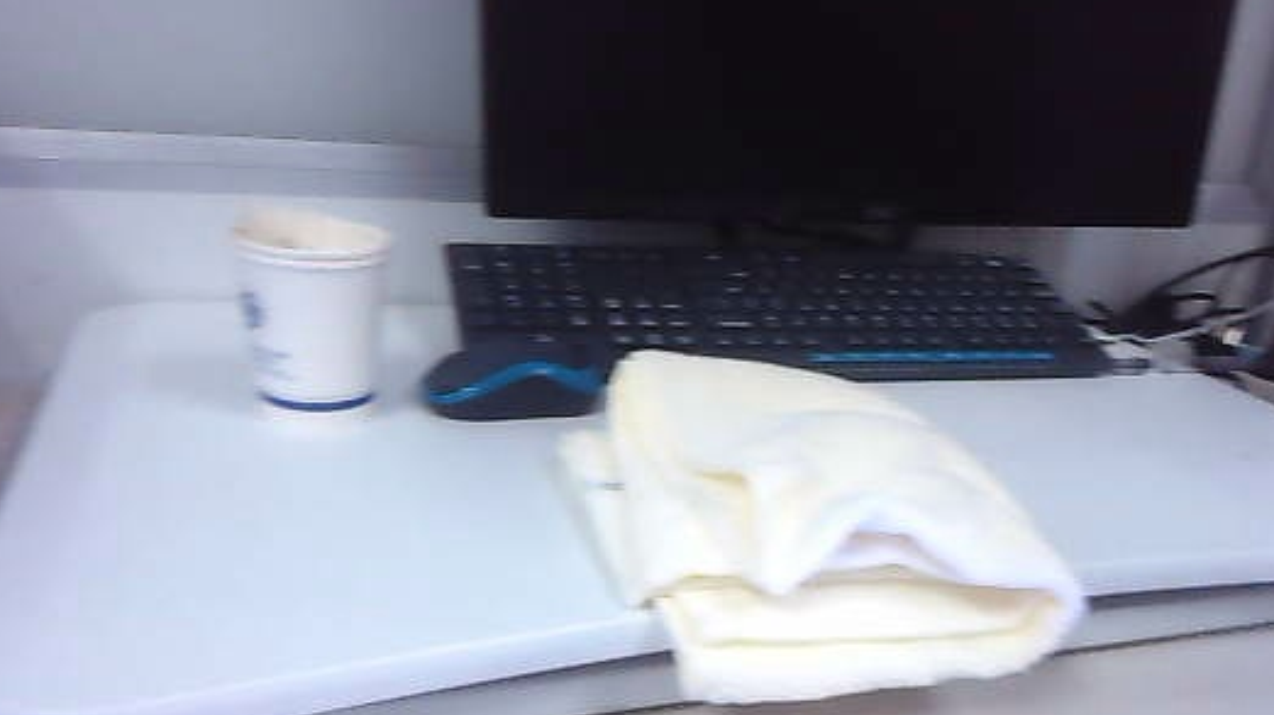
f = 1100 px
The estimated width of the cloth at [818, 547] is 17.9 cm.
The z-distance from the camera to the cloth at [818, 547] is 40.2 cm.
